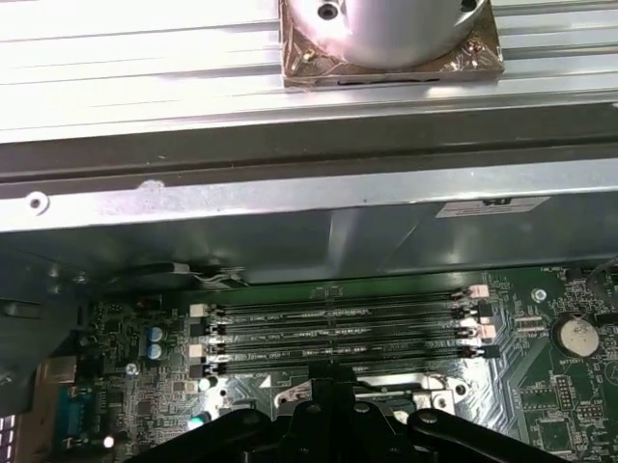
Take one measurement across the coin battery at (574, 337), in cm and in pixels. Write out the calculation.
Physical span ≈ 2.2 cm
Opposite edges: (564, 351), (588, 321)
Span in the image = √((588 - 564)² + (351 - 321)²) = 38 px
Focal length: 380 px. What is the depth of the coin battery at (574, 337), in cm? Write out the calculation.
Depth = focal length · physical span / span in the image = 380 · 2.2 / 38 = 22.0 cm
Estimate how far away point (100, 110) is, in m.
0.268
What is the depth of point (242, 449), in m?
0.103
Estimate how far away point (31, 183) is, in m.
0.076
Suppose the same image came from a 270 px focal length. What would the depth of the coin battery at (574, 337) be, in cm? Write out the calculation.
Depth = focal length · physical span / span in the image = 270 · 2.2 / 38 = 15.6 cm
